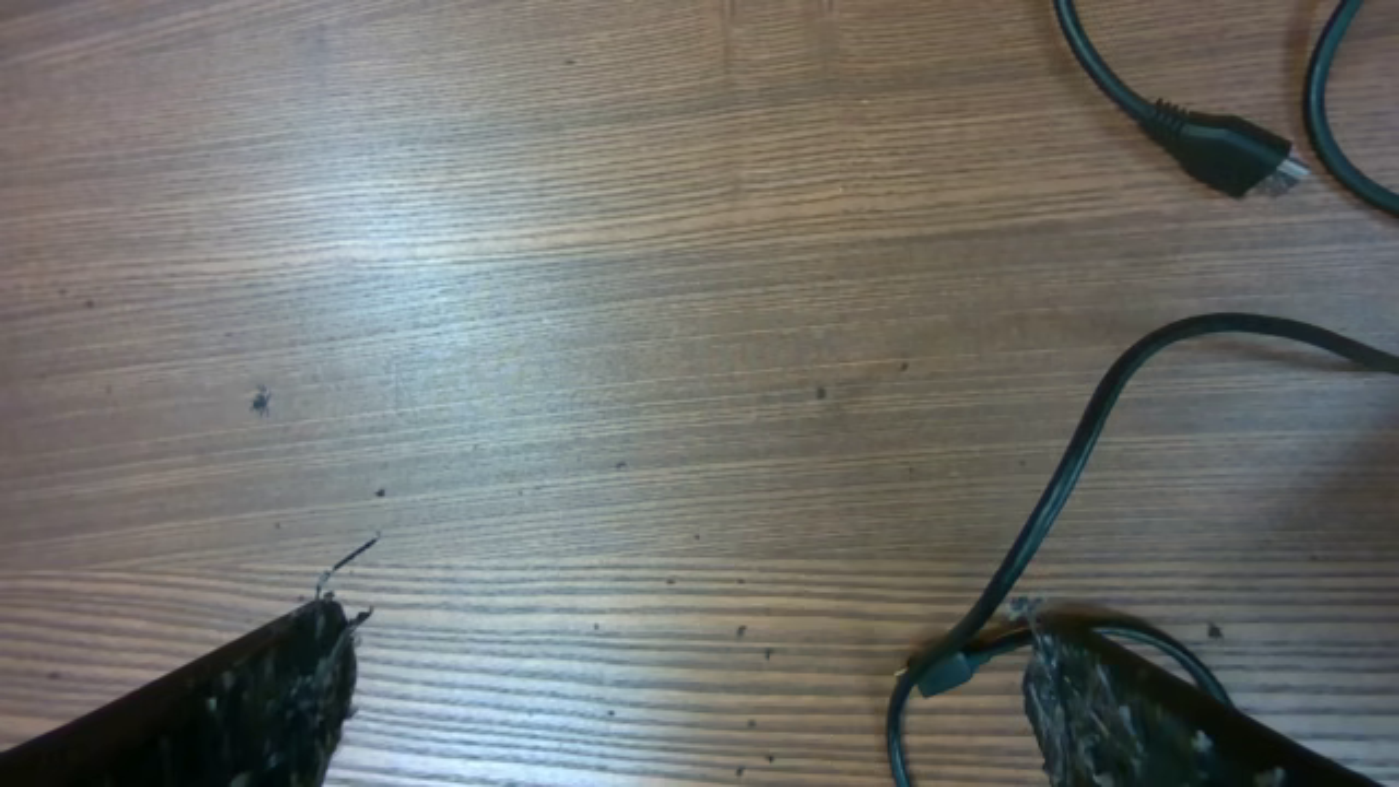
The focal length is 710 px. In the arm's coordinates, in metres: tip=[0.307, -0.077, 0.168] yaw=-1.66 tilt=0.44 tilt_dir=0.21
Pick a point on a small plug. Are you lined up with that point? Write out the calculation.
Small plug: at (1236, 156)
Spot straight below the gripper: (762, 467)
Offset right in the picture ≈ 0.163 m
Offset up in the picture ≈ 0.112 m
Picture right, in the arm's axes = (cos(yaw), sin(yaw)) = (cos(-1.66), sin(-1.66)) = (-0.089, -0.996)
Picture up, in the arm's axes = (-sin(yaw), cos(yaw)) = (0.996, -0.089)
Move = offset right × picture right + offset up × picture up = 0.163 × (-0.089, -0.996) + 0.112 × (0.996, -0.089) = (0.097, -0.172) m
New position = tip + move = (0.307, -0.077) + (0.097, -0.172) = (0.404, -0.249) m
Length of the move = √(0.097² + (-0.172)²) = 0.197 m
Lined up (within 0.02 m)? 0.197 ≥ 0.02, so no
